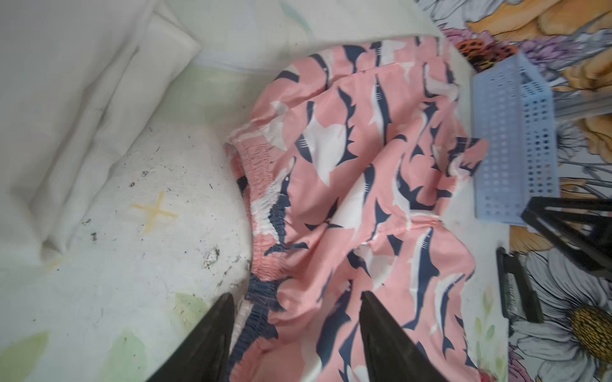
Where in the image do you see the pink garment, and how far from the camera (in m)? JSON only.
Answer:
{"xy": [364, 198], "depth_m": 0.239}

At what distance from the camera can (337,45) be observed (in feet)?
0.958

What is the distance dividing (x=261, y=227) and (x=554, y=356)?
821mm

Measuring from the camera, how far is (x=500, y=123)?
443 mm

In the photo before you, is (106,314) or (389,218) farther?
(389,218)

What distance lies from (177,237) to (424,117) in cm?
35.9

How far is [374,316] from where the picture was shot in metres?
0.079

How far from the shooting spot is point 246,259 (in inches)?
8.37

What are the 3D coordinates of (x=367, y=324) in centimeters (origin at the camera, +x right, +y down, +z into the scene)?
(2.7, 5.2, 8.5)

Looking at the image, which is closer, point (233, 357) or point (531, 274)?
point (233, 357)

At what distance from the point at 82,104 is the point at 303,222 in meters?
0.190

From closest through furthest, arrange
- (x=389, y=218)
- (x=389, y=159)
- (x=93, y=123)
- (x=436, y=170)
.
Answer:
1. (x=93, y=123)
2. (x=389, y=159)
3. (x=389, y=218)
4. (x=436, y=170)

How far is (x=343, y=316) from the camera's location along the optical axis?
0.641 feet

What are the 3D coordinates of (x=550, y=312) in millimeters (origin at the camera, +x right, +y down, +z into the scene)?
(640, 304, 546)

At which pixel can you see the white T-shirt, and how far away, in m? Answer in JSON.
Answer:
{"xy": [83, 115], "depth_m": 0.139}

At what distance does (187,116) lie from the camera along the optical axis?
0.192 m

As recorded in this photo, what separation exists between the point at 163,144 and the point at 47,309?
128mm

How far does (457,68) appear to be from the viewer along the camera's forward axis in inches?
18.59

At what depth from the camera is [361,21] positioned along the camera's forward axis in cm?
32.0
